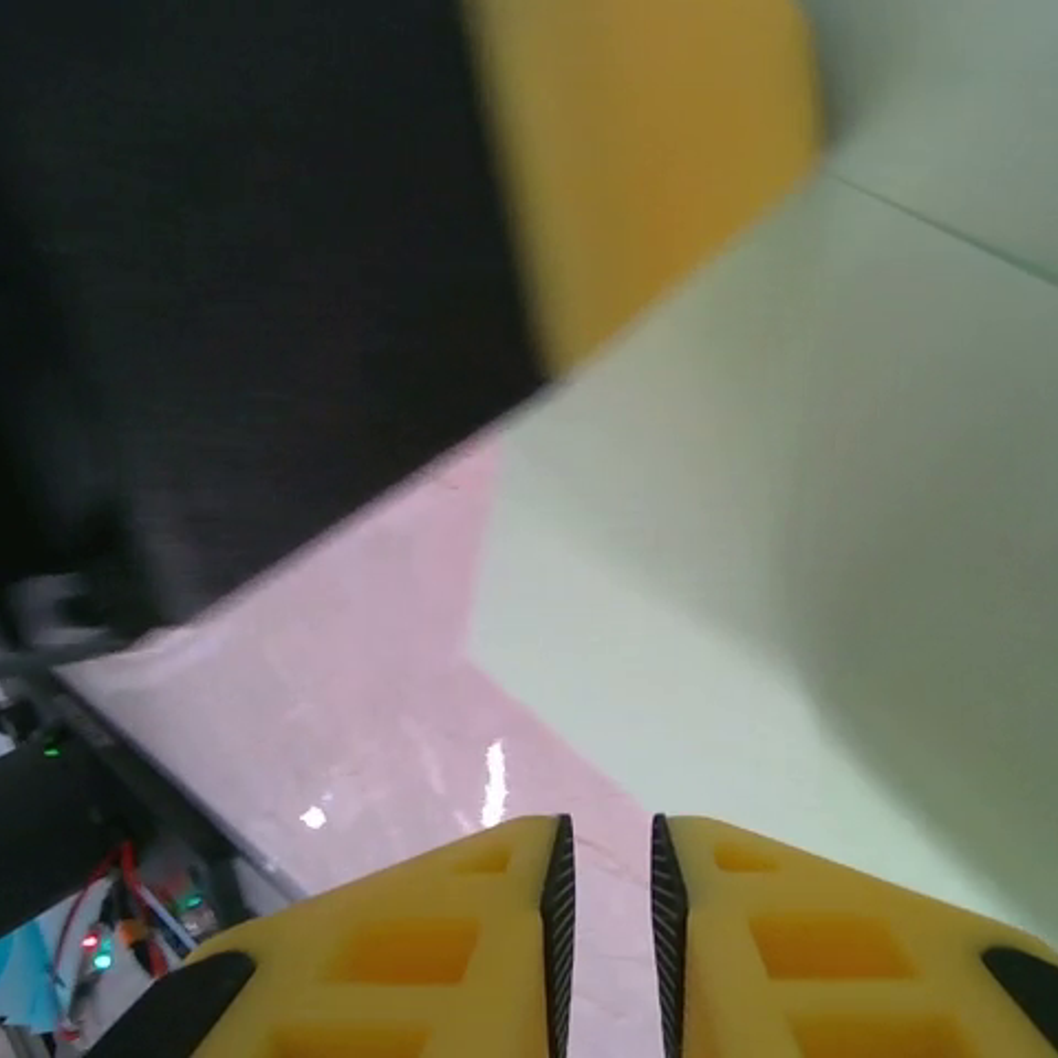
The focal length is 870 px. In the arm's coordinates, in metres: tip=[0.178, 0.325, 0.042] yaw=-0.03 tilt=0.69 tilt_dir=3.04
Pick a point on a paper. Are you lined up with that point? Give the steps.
Paper: pixel (962, 552)
Going straight down, the gripper lands at: (765, 718)
Error right in the picture ~ 0.022 m
Error up in the picture ~ 0.031 m
Picture right, in the arm's axes = (cos(yaw), sin(yaw)) = (cos(-0.03), sin(-0.03)) = (1.000, -0.030)
Picture up, in the arm's axes = (-sin(yaw), cos(yaw)) = (0.030, 1.000)
Move = error right * picture right + error up * picture up = 0.022 * (1.000, -0.030) + 0.031 * (0.030, 1.000) = (0.023, 0.030) m
Goal = tip + move = (0.178, 0.325) + (0.023, 0.030) = (0.201, 0.355) m
Distance to move = sqrt(0.023**2 + 0.030**2) = 0.038 m
Lined up (within 0.02 m)? 0.038 >= 0.02, so no
